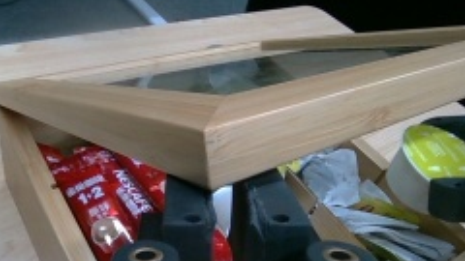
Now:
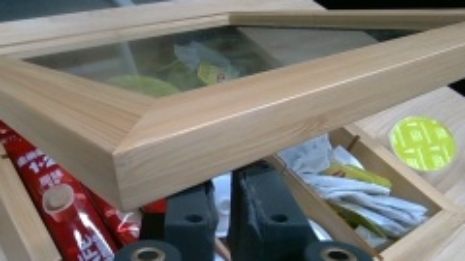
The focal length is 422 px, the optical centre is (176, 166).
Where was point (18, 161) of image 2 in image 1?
[67, 191]
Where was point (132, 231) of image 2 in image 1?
out of view
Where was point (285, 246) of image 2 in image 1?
on the gripper
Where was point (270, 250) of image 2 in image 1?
on the gripper
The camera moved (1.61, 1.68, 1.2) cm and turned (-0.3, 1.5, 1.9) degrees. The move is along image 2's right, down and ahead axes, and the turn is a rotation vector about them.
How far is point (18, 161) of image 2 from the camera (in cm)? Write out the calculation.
Match in image 1: (67, 191)
Lens distortion: small
With the camera's turn undone = (67, 191) rotated by (0.3, -1.5, -1.9) degrees = (56, 193)
Parallax in x = 56 − 18 = 38 px
Pixels from centre = 56 − 176 = -120 px
Depth = (focal length × move right − pixels from centre × move ahead) / parallax = (422 × 1.61 − (-120) × 1.2) / 38 = (679.42 − (-144)) / 38 = 823.42 / 38 = 21.7 cm
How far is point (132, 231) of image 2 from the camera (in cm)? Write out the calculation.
Match in image 1: out of view, so can't triangulate
Estimated depth ≈ 19.1 cm
